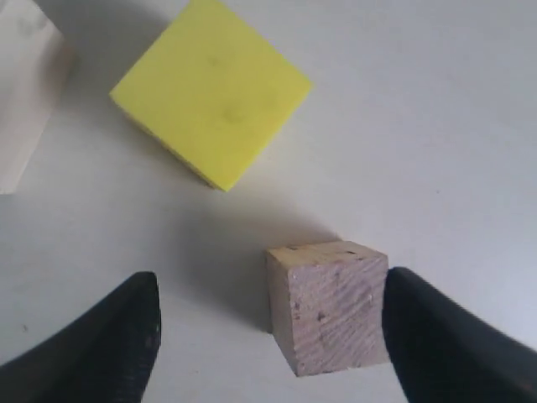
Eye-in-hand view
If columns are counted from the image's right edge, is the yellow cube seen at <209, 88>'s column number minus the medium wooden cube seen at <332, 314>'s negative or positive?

Positive

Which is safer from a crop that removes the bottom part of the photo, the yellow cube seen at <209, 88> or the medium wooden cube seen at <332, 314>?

The yellow cube

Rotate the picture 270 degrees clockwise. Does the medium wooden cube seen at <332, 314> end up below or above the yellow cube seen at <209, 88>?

Above

